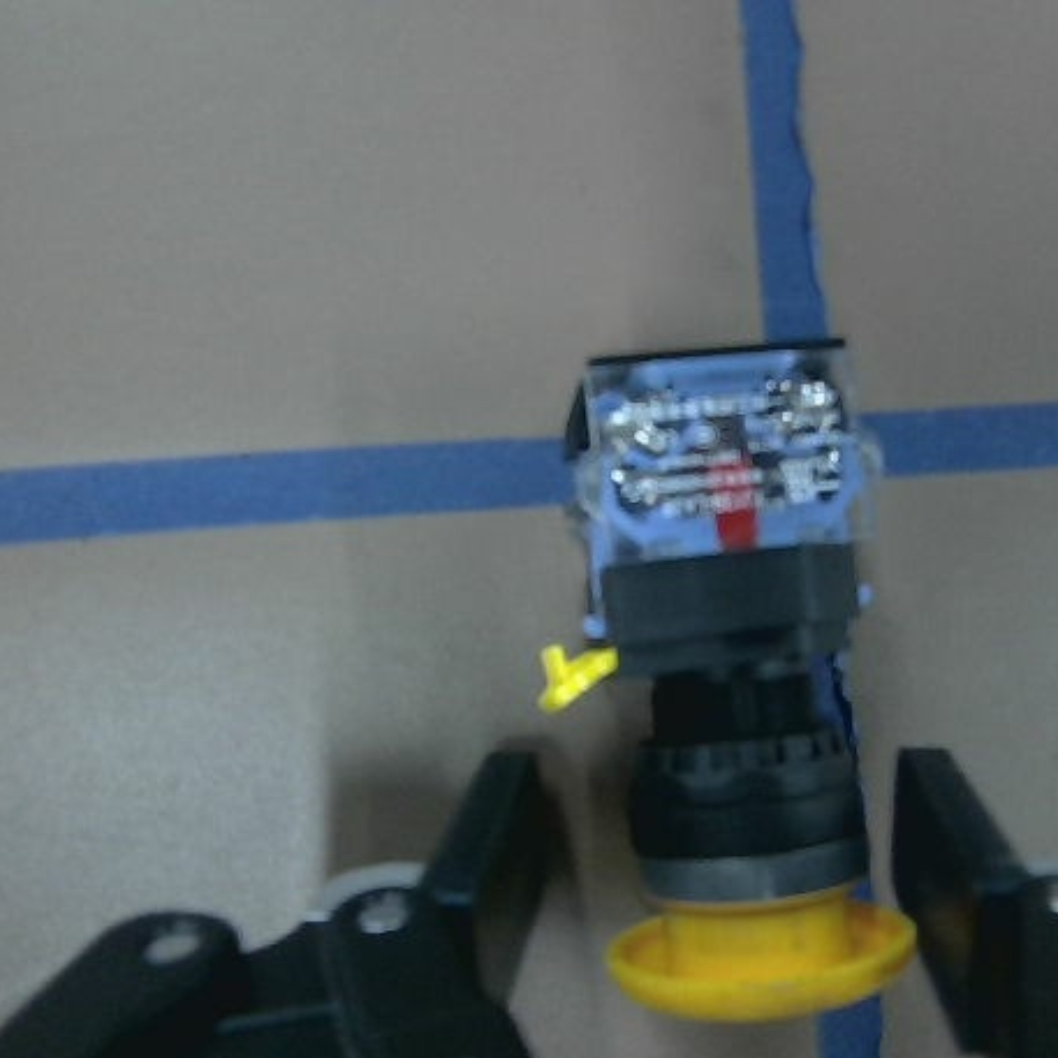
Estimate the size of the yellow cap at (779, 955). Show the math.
Actual span ≈ 3.5 cm
Edges: (613, 973), (912, 942)
Apparent span = √((912 - 613)² + (973 - 942)²) = 301 px
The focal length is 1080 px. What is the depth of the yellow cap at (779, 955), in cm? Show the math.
Distance = focal length × actual span / apparent span = 1080 × 3.5 / 301 = 12.6 cm
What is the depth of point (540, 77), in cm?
15.6
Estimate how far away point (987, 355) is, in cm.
16.4
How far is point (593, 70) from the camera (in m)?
0.157
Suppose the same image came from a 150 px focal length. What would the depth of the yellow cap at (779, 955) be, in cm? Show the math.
Distance = focal length × actual span / apparent span = 150 × 3.5 / 301 = 1.7 cm
